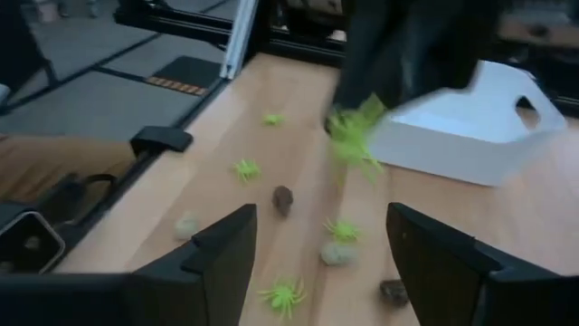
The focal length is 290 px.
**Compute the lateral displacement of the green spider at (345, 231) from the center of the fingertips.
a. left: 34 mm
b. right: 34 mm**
b

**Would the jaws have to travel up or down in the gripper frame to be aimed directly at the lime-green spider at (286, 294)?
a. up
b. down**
b

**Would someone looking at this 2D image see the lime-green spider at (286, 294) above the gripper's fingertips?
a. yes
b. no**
b

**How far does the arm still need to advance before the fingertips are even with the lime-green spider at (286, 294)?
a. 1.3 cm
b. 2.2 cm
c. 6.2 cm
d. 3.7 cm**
c

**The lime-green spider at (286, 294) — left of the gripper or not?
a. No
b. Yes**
b

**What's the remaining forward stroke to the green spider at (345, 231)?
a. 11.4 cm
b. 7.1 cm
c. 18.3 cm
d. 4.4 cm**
a

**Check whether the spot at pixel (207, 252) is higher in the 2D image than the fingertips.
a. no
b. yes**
a

